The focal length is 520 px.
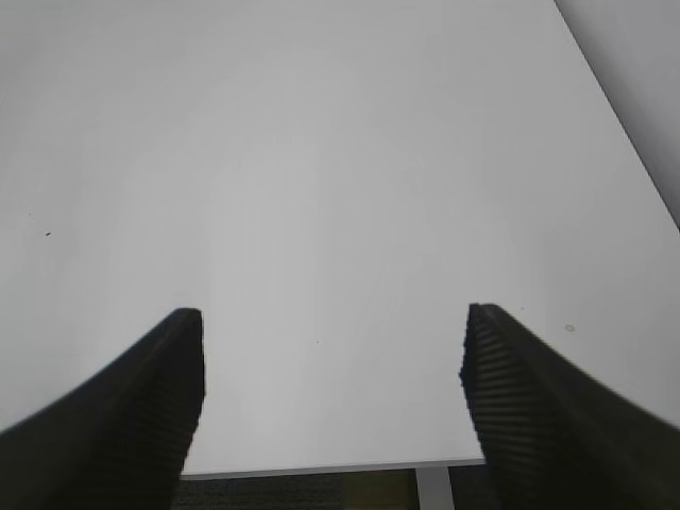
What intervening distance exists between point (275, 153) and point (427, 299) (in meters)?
0.20

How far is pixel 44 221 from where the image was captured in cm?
42.8

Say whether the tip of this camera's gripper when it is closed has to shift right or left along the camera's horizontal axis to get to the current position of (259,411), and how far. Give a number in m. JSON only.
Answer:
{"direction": "left", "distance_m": 0.053}

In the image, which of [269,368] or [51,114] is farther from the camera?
[51,114]

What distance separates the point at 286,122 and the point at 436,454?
320 mm

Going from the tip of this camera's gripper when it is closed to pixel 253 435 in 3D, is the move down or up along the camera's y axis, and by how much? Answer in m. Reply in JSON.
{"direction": "down", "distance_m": 0.102}

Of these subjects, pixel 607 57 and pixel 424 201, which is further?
pixel 607 57

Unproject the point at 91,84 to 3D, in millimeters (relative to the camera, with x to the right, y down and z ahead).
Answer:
(-251, -151, 526)

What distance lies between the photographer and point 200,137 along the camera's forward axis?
48.7cm

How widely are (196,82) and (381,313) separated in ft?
1.03

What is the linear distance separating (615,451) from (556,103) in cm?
51.9

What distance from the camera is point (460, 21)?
604mm

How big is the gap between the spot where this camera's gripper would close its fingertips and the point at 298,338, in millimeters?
259

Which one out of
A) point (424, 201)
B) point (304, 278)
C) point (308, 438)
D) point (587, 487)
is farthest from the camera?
point (424, 201)

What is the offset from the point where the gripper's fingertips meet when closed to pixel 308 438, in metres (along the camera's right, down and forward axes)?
(-0.021, 0.104, 0.214)

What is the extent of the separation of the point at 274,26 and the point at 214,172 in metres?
0.22

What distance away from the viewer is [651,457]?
65mm

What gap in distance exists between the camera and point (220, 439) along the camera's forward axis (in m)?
0.33

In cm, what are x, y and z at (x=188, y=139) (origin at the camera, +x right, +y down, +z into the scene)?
(-14.3, -8.9, 48.5)

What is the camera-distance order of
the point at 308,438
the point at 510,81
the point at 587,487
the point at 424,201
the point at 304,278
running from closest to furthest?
the point at 587,487 → the point at 308,438 → the point at 304,278 → the point at 424,201 → the point at 510,81

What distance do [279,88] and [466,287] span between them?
10.94 inches

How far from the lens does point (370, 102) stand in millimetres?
521

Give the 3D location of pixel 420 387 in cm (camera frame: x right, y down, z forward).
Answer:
(5.3, 10.4, 35.6)

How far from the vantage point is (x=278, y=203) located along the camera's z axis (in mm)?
445

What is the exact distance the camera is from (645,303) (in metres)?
0.40

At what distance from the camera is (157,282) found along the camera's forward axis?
15.66 inches

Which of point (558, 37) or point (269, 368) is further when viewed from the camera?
point (558, 37)
